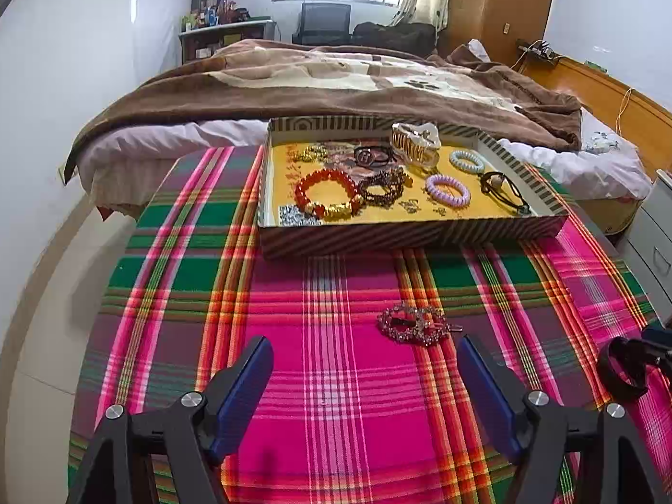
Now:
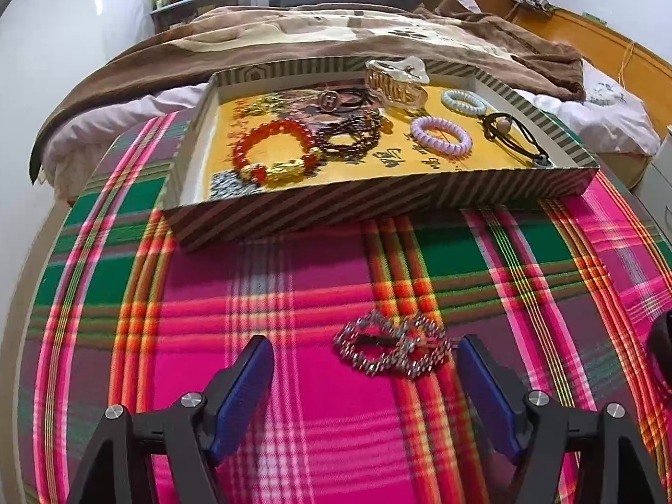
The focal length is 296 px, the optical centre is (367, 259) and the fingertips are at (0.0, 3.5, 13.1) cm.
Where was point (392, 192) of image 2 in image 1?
[413, 232]
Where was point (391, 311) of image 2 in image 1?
[412, 306]
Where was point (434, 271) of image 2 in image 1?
[440, 284]
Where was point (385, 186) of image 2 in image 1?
[408, 227]
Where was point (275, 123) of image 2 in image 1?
[325, 171]
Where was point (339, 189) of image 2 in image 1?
[377, 228]
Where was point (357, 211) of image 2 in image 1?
[389, 243]
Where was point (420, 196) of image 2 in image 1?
[432, 235]
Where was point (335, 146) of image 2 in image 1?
[372, 195]
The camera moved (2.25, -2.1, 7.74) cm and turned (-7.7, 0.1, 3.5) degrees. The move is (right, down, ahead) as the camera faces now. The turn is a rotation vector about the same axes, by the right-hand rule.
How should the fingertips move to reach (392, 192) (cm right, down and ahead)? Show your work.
Match in image 1: (413, 232)
Lens distortion: too large to triangulate
Depth ~ 15.3 cm
Right of the camera = (x - centre x) * depth / focal length = (392 - 367) * 15.3 / 296 = 1.3 cm
Down from the camera = (y - centre y) * depth / focal length = (192 - 259) * 15.3 / 296 = -3.5 cm
Offset = (right, down, depth) - fingertips = (1.3, -3.5, 15.3) - (0.0, 3.5, 13.1) = (1.3, -7.0, 2.2) cm
Between the fingers? no
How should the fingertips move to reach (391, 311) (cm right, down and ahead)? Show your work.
Match in image 1: (412, 306)
Lens distortion: small
Corrected for the turn = (412, 306) rotated by (7.7, -0.1, -3.5) degrees = (413, 263)
Shift in y = 263 - 311 = -48 px
Pixels from centre = 263 - 259 = 4 px
Depth = (focal length * move down - pixels from centre * move ahead) / shift = (296 * (-2.1) - 4 * 7.74) / (-48) = (-621.6 - 30.96) / (-48) = -652.56 / (-48) = 13.6 cm
Right of the camera = (x - centre x) * depth / focal length = (391 - 367) * 13.6 / 296 = 1.1 cm
Down from the camera = (y - centre y) * depth / focal length = (311 - 259) * 13.6 / 296 = 2.4 cm
Offset = (right, down, depth) - fingertips = (1.1, 2.4, 13.6) - (0.0, 3.5, 13.1) = (1.1, -1.1, 0.5) cm
Between the fingers? maybe
